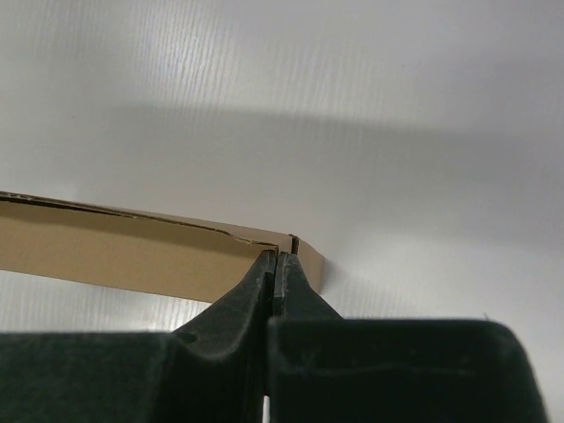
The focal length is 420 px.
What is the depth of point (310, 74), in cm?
28.9
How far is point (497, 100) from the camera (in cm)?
27.1
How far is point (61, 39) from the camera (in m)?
0.318
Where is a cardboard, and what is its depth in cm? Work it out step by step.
Pixel: (139, 251)
Endpoints: (93, 284), (105, 207)
Size in pixels = √((105 − 93)² + (284 − 207)²) = 78 px
Physical size ≈ 3.1 cm
Depth = focal length × physical size / size in pixels = 420 × 3.1 / 78 = 16.7 cm
